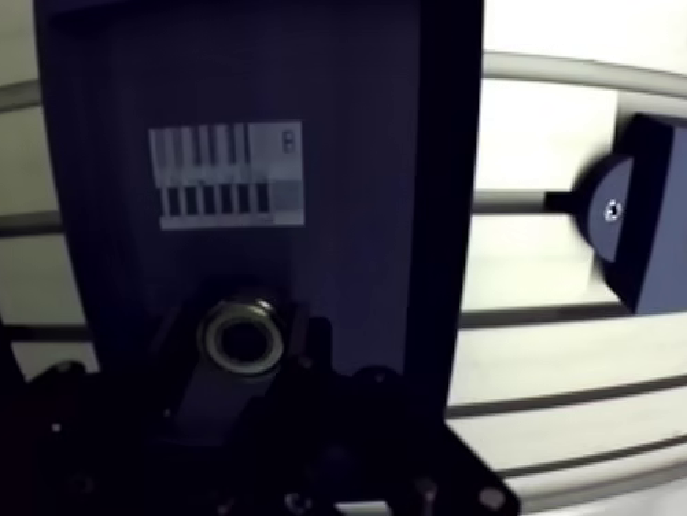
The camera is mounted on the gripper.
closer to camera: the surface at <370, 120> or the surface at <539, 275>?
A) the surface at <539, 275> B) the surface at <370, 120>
B)
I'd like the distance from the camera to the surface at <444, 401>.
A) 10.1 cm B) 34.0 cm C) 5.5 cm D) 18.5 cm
D)
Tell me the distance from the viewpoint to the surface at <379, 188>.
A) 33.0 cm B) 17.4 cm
B)
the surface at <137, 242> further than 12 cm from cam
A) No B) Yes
B)
